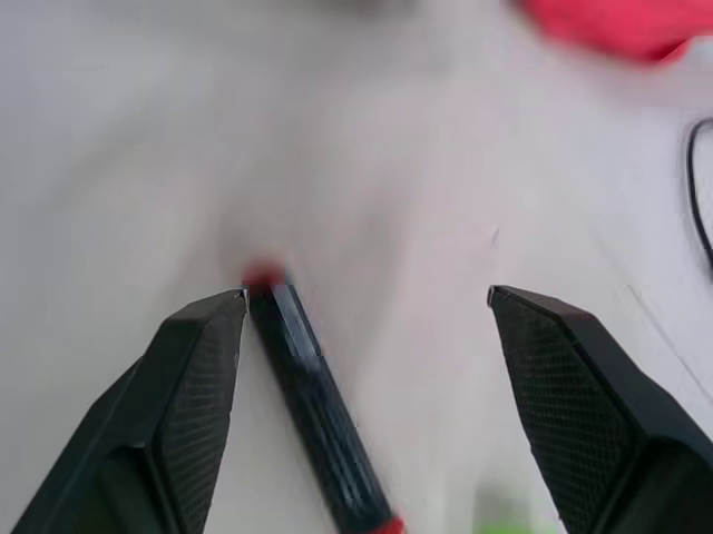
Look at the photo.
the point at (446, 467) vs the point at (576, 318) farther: the point at (446, 467)
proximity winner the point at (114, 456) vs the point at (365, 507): the point at (114, 456)
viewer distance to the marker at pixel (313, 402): 16 cm
